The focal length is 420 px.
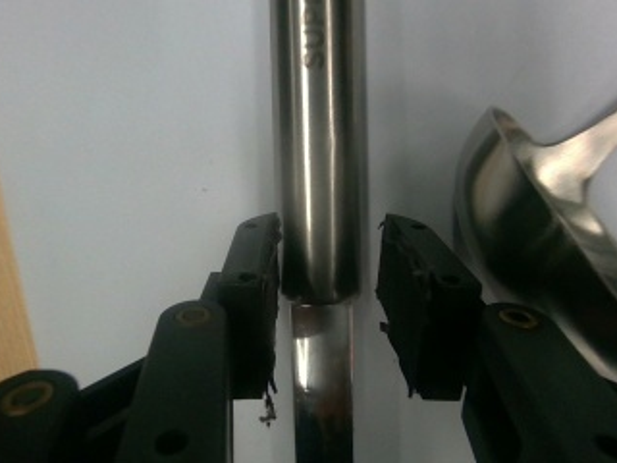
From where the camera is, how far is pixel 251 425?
0.455 feet

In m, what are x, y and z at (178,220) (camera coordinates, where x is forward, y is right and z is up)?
(0.124, -0.039, 0.003)

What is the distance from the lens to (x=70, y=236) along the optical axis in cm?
12.5

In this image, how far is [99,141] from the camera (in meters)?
0.120

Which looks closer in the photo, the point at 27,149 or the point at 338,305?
the point at 338,305

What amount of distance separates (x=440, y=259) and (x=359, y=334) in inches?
2.32

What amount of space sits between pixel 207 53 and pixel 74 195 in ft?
0.191

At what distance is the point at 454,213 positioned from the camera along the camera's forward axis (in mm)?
125

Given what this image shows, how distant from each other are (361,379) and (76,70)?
0.421 ft

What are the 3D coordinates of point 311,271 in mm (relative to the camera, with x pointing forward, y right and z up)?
(86, 0, -8)

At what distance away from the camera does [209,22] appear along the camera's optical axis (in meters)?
0.114

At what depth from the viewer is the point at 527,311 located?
7.3cm

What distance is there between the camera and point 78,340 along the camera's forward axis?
131mm

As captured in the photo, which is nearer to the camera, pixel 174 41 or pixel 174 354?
pixel 174 354

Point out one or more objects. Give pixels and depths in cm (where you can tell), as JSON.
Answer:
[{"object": "steel-handled utensil", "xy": [319, 145], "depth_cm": 8.2}, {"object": "ladle", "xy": [558, 261]}]

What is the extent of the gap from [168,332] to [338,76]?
0.068 metres

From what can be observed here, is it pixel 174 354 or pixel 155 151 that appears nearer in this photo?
pixel 174 354

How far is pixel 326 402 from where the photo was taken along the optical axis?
0.089 metres
